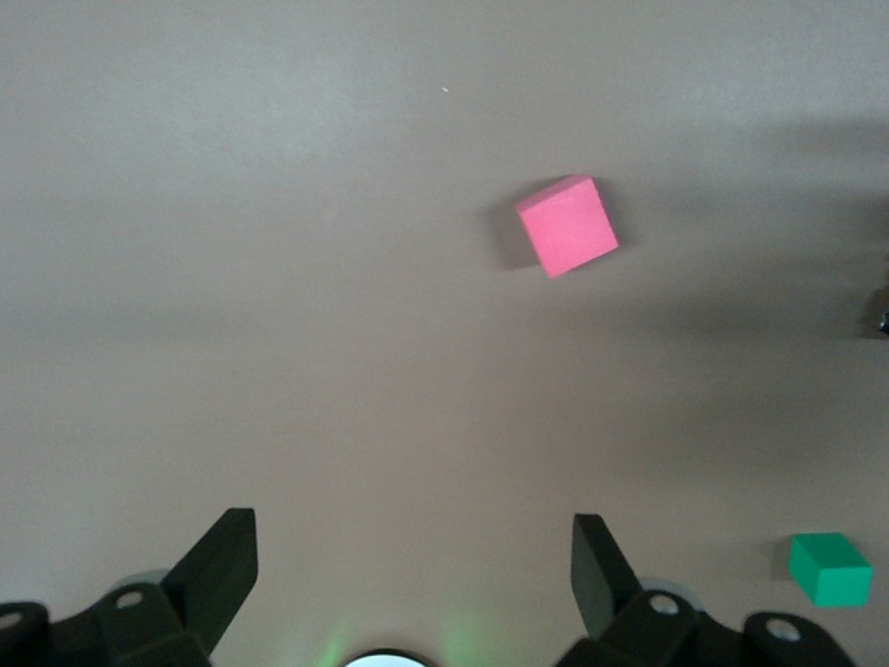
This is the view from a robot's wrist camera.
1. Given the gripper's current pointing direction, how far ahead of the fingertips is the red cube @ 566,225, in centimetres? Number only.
26.9
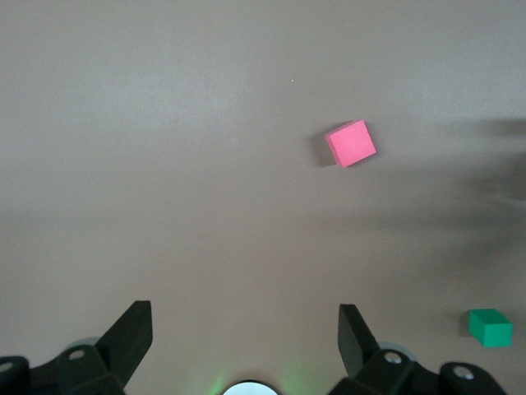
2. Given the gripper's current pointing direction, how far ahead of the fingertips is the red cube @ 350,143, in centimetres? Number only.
37.4
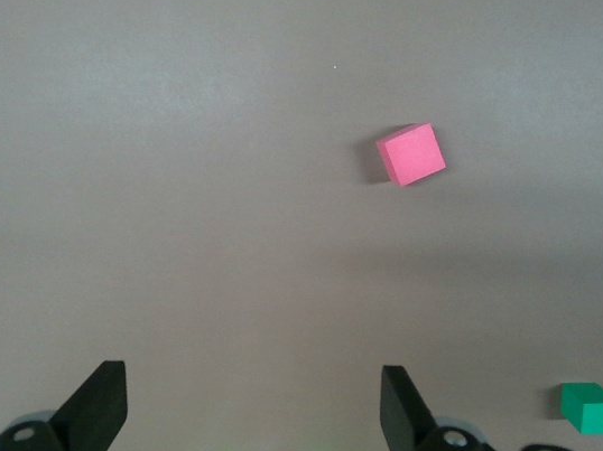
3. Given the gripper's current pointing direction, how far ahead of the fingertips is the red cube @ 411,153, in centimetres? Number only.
37.8
